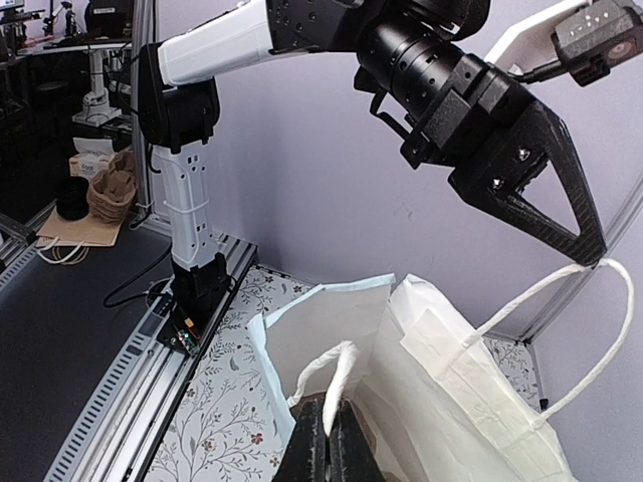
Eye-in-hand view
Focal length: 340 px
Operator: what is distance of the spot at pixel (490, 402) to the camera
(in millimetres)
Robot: approx. 190 millimetres
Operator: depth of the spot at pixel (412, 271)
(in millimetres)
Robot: approx. 738 millimetres
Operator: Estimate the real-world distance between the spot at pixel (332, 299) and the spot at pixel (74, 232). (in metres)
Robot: approx. 0.721 metres
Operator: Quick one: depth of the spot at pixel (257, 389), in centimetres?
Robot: approx. 52.0 centimetres
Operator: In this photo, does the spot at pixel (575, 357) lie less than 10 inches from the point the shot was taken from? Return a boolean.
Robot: false
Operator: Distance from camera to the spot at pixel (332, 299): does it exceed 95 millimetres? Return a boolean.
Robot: true
